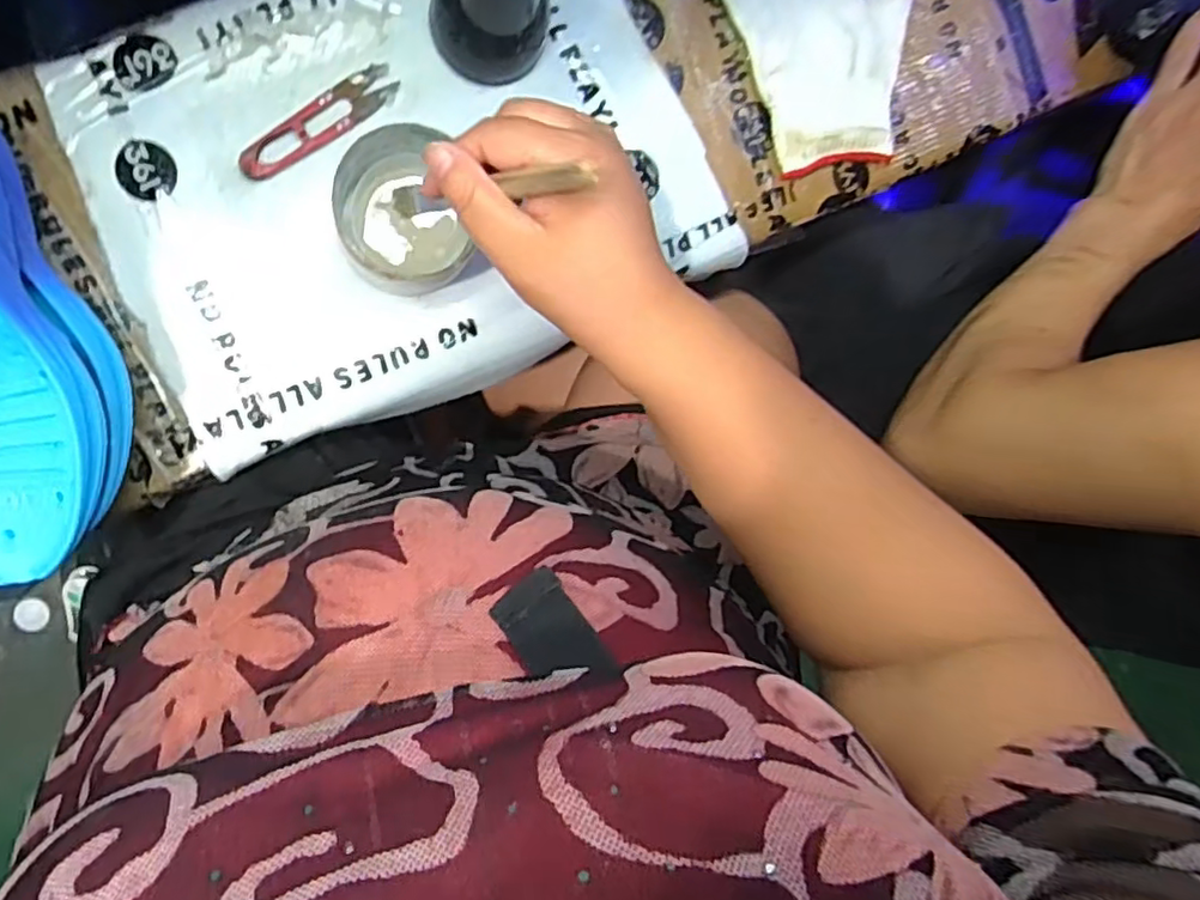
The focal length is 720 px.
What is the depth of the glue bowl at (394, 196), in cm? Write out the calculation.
Opposite edges: (402, 123), (403, 295)
Physical size: about 9.7 cm
Size in pixels = sqrt((403 - 402)^2 + (295 - 123)^2) = 172 px
Depth = focal length * physical size / size in pixels = 720 * 9.7 / 172 = 40.6 cm
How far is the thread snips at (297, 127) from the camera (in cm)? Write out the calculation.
Opposite edges: (239, 171), (388, 72)
Physical size: about 10.3 cm
Size in pixels = sqrt((388 - 239)^2 + (171 - 72)^2) = 179 px
Depth = focal length * physical size / size in pixels = 720 * 10.3 / 179 = 41.4 cm
